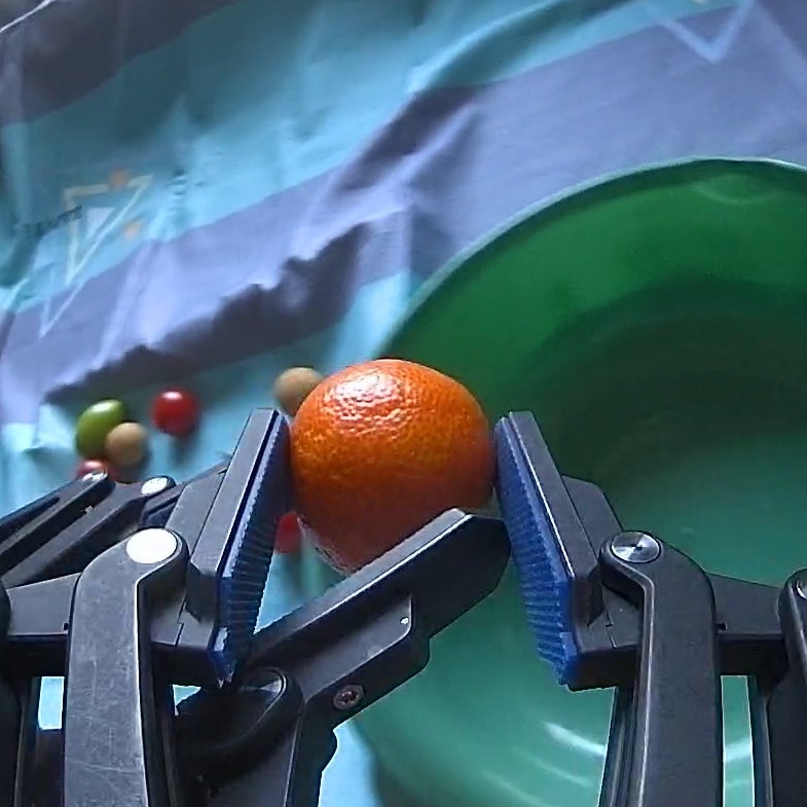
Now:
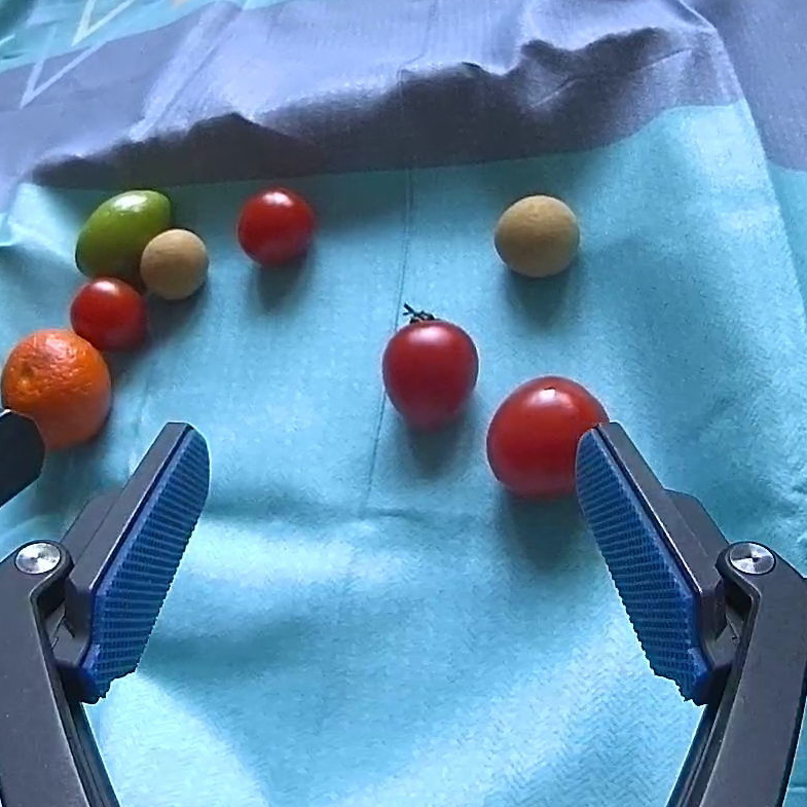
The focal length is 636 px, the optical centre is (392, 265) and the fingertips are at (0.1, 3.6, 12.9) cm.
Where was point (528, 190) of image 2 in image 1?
[295, 364]
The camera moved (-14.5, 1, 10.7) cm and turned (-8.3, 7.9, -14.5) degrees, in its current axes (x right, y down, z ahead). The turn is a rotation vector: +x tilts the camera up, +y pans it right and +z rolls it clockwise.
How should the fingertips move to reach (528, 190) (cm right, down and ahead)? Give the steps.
Same point in image 1: (295, 364)
Lens distortion: small
Corrected for the turn = (295, 364) rotated by (8.3, -7.9, 14.5) degrees = (194, 234)
Shift in x = 194 − 528 = -334 px
Pixels from centre = 194 − 392 = -198 px
Depth = (focal length × move right − pixels from centre × move ahead) ÷ shift = (636 × (-14.5) − (-198) × 10.7) ÷ (-334) = (-9222 − (-2118.6)) ÷ (-334) = -7103.4 ÷ (-334) = 21.3 cm
Right of the camera ≈ 4.7 cm
Down from the camera ≈ -2.6 cm
From the fingertips = (right, down, depth) − fingertips = (4.7, -2.6, 21.3) − (0.1, 3.6, 12.9) = (4.6, -6.2, 8.4) cm
Between the fingers? no
